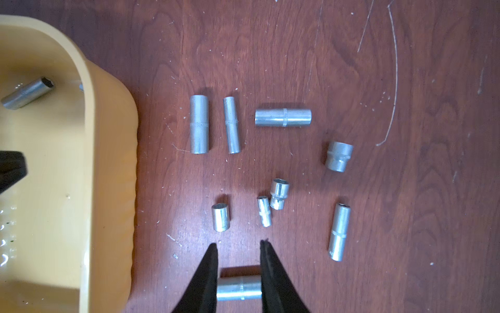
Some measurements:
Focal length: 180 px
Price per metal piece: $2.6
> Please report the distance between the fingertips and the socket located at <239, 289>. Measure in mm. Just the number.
85
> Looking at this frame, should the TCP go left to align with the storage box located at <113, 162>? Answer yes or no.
Yes.
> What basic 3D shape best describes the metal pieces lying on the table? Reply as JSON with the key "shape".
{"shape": "cylinder"}
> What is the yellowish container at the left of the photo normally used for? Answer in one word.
Storage
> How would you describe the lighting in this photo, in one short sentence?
The scene is lit well enough to see the objects clearly.
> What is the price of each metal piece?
$2.6 per piece
